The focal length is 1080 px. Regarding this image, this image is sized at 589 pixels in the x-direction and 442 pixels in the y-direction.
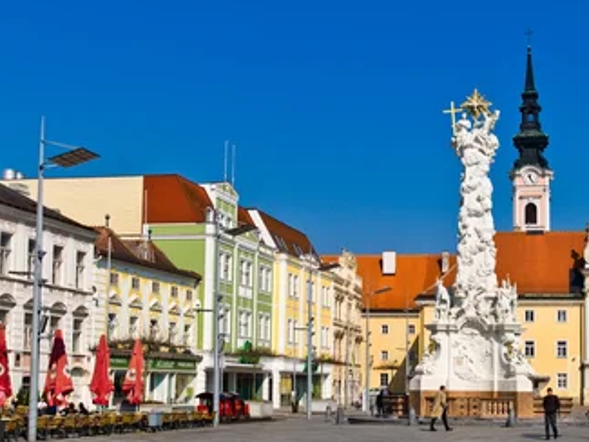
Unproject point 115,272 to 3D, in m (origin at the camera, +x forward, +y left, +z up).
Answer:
(54.47, 8.93, -2.60)

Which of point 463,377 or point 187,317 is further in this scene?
point 187,317

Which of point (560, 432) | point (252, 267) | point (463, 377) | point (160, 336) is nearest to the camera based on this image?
point (560, 432)

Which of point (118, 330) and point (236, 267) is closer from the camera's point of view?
point (118, 330)

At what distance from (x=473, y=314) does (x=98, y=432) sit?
19.5 metres

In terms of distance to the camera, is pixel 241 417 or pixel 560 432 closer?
pixel 560 432

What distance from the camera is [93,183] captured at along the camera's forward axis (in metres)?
65.5

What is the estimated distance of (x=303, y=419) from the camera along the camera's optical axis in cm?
5408

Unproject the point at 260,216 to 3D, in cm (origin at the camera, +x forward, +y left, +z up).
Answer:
(7558, 238, 30)

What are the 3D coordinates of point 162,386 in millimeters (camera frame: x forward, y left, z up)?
(58244, 7109, -8938)

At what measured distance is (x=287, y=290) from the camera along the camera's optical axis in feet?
244

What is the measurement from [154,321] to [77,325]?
7272 mm

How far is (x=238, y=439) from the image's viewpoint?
32715 mm

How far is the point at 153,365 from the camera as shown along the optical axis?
185 ft

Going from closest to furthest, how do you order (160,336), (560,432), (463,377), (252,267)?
(560,432)
(463,377)
(160,336)
(252,267)

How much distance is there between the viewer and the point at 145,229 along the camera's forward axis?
64.0 meters

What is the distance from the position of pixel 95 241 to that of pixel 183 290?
32.9ft

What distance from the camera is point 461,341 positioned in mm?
48011

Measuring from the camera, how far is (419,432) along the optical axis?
37.0 metres

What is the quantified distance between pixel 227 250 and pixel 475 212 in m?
19.7

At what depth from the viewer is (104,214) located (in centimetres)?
6468

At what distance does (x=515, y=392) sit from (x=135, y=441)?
2044 centimetres

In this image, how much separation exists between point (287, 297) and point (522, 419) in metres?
31.1
